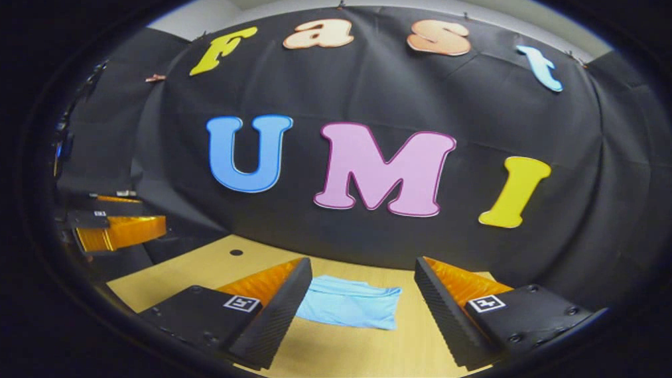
Depth estimate for pixel x=373, y=317, please. Answer: 49.0 centimeters
Depth estimate for pixel x=337, y=117, please. Answer: 59.1 centimeters
Depth estimate for pixel x=398, y=219, please. Answer: 64.1 centimeters
